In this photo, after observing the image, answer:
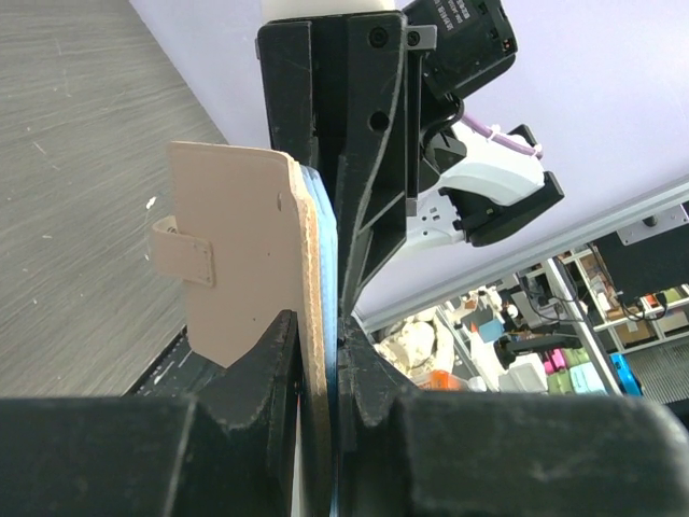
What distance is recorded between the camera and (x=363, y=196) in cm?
18.1

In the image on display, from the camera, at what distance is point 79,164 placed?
547mm

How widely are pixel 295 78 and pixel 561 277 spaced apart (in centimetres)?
92.4

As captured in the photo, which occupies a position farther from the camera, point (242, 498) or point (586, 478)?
point (242, 498)

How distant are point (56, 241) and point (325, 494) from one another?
48.2cm

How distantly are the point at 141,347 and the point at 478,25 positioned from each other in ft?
1.510

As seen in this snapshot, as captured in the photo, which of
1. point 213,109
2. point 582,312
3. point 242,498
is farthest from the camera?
point 582,312

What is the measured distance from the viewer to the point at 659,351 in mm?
4467

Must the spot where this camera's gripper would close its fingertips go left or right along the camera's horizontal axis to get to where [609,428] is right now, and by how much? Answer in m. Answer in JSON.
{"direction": "right", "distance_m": 0.029}

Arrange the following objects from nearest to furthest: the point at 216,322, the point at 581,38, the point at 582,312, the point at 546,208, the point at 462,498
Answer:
the point at 462,498 → the point at 216,322 → the point at 546,208 → the point at 581,38 → the point at 582,312

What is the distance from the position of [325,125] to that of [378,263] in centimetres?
6.8

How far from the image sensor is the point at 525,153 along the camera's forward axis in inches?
18.97

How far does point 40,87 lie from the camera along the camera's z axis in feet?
1.790

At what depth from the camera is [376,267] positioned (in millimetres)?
220

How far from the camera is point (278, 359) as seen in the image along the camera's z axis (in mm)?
98

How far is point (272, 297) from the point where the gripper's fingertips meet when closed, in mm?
24

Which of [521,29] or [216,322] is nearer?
[216,322]

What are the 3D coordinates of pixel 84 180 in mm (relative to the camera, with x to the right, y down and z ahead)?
(-315, -95, 545)

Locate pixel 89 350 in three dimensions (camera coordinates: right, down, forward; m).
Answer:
(-0.261, 0.094, 0.460)

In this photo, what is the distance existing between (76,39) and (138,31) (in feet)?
0.520

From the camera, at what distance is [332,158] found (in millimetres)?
200

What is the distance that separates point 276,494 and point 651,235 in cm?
104.1

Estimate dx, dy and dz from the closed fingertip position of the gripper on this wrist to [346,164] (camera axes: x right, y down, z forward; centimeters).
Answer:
(1.1, -5.5, 3.3)

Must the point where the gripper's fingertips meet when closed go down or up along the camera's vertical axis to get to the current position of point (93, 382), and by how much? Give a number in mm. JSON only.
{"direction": "down", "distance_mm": 105}

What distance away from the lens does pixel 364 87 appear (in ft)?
0.597

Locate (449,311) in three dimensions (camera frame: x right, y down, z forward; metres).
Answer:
(0.326, 0.167, 1.475)

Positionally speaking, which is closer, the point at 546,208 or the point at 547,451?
the point at 547,451
